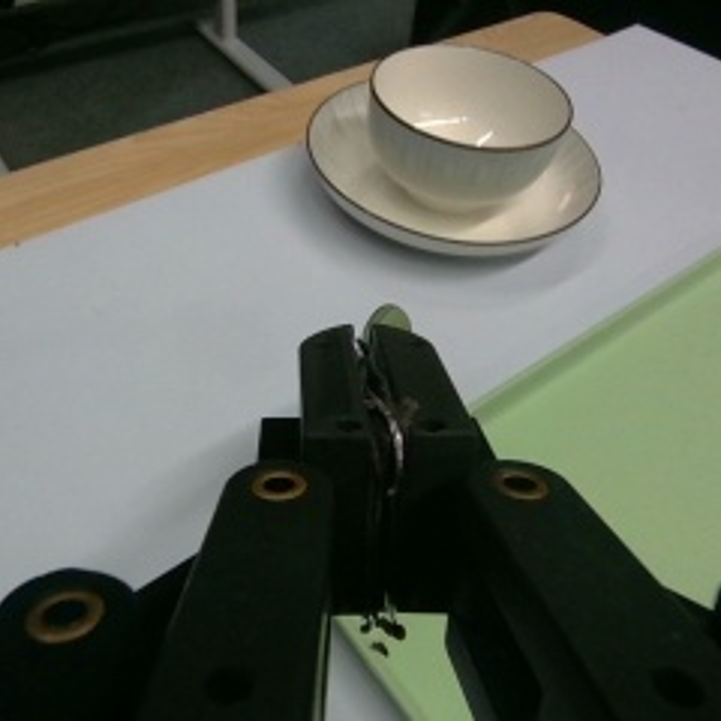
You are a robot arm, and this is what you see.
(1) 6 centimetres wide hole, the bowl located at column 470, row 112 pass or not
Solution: No.
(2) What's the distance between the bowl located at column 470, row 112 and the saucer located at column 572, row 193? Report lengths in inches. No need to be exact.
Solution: Straight line: 3 inches.
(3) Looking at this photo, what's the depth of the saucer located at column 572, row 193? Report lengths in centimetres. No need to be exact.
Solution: 39 centimetres from the camera.
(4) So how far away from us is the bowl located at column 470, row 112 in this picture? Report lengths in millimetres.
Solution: 409 millimetres from the camera.
